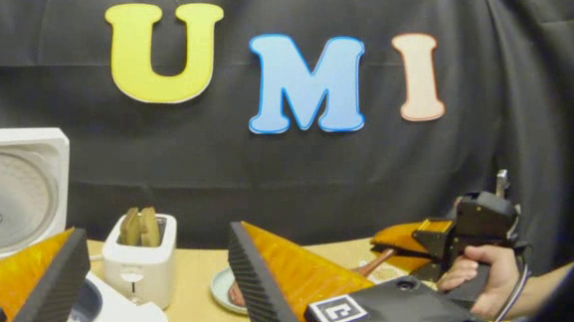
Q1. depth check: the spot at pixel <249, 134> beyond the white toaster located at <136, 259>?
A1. Yes

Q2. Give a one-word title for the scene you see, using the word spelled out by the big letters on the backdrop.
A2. UMI

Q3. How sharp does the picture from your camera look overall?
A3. Slightly soft and grainy

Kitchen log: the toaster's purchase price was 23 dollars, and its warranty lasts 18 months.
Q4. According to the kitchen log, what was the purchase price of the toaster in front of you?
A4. The toaster's purchase price was 23 dollars.

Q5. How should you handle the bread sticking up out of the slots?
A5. Grip it gently by its top edge and lift it straight up so it doesn't crumble.

